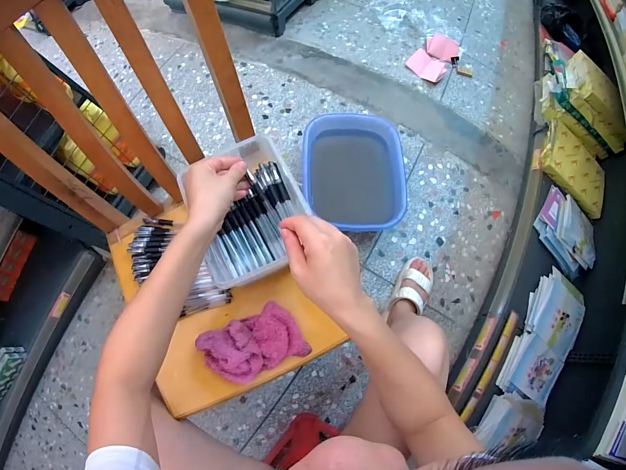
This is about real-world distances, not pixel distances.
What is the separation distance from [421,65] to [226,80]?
3.109 ft

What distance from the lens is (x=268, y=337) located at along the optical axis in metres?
0.467

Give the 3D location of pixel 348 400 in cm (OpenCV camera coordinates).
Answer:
(11.3, 45.8, 83.1)

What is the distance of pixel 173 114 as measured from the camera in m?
0.387

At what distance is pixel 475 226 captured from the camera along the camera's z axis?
965mm

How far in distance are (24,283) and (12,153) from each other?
73.1 centimetres

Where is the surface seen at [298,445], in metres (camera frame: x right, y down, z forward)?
(-0.015, 0.475, 0.629)

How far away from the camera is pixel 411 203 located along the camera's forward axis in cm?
97.8

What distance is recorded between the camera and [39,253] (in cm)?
76.0

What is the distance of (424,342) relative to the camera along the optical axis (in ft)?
1.415

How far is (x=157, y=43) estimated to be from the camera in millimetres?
1139

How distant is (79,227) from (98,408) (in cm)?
57.2

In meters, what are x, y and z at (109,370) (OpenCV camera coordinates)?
(-0.208, 0.147, 0.275)

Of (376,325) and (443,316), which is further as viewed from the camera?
(443,316)

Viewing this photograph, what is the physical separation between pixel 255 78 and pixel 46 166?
34.99 inches

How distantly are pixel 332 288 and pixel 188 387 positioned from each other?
317 mm

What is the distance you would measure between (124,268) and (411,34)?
1.357 metres

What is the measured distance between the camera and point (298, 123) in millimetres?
1031

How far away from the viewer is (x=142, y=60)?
0.313 meters
